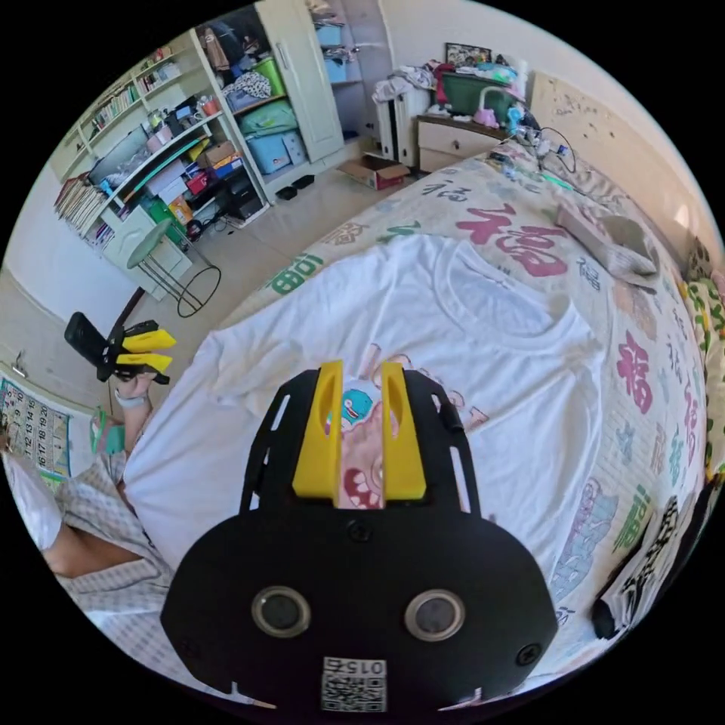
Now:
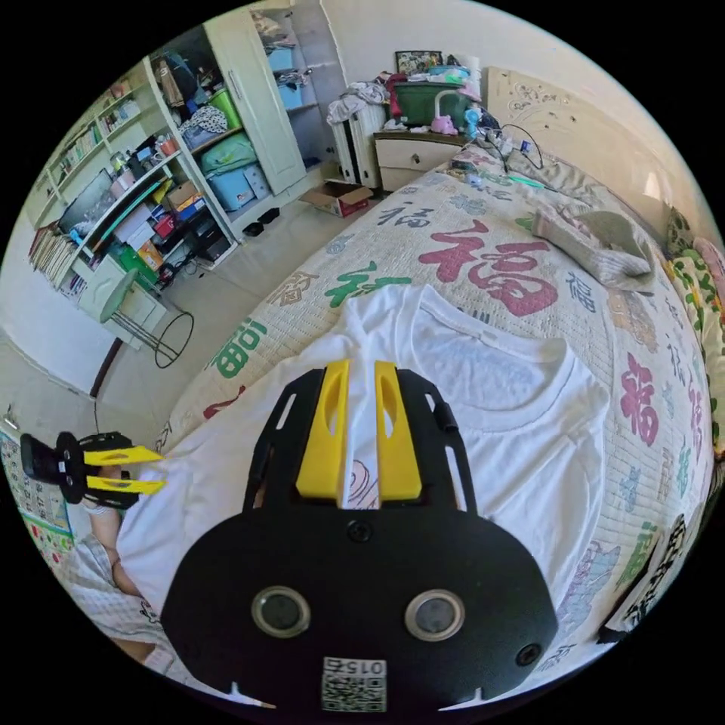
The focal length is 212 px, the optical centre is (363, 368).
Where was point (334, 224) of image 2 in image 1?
[369, 195]
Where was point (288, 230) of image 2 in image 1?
[320, 198]
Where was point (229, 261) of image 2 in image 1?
[259, 221]
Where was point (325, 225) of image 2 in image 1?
[359, 196]
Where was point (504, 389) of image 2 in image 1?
[519, 321]
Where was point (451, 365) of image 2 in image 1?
[478, 298]
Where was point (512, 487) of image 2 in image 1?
[525, 395]
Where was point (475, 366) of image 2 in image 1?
[497, 301]
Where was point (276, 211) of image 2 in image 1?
[311, 177]
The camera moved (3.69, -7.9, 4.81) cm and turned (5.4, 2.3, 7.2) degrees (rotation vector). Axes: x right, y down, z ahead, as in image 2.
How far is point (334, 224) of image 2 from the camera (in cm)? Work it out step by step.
Match in image 1: (369, 195)
Lens distortion: too large to triangulate
Depth by eye ~ 115.8 cm
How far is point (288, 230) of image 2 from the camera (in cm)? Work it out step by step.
Match in image 1: (320, 198)
Lens distortion: too large to triangulate
Depth by eye ~ 123.5 cm
